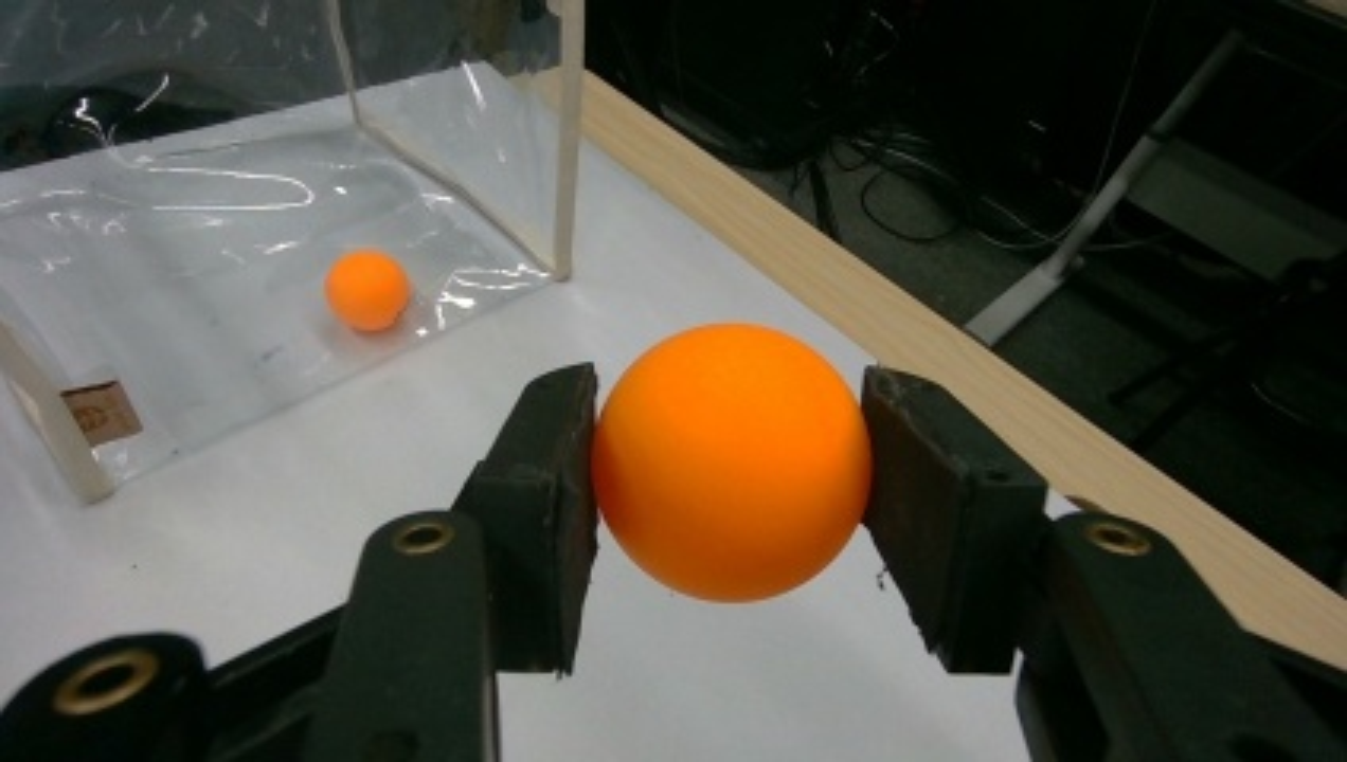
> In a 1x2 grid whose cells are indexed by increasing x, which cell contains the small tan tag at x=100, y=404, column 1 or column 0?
column 0
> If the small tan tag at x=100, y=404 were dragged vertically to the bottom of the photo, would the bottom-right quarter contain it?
no
